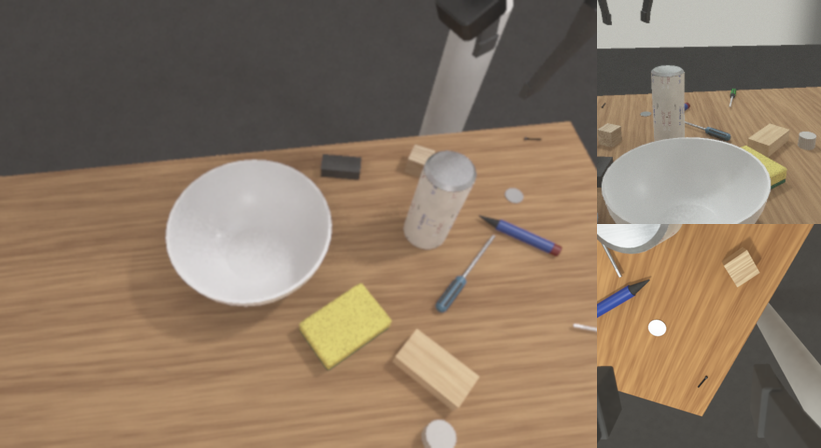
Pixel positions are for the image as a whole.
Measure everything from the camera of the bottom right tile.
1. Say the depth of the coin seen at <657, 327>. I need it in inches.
11.9
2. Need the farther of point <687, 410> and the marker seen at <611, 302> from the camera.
point <687, 410>
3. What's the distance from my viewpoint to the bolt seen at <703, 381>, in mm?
344
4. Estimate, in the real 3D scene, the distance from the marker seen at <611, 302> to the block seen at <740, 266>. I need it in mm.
157
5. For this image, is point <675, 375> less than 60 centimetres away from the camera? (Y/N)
Y
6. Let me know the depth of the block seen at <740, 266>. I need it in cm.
24.6
